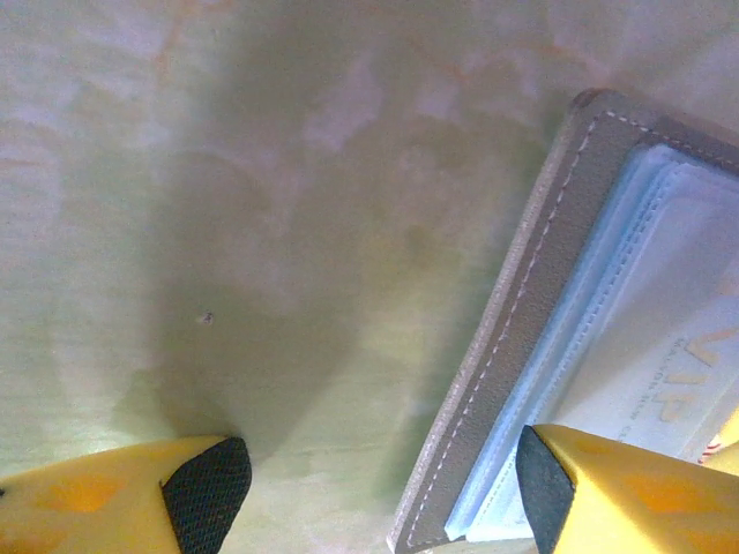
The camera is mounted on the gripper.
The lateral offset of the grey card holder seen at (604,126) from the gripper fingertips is 0.03 m right.
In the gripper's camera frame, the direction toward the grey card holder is up.
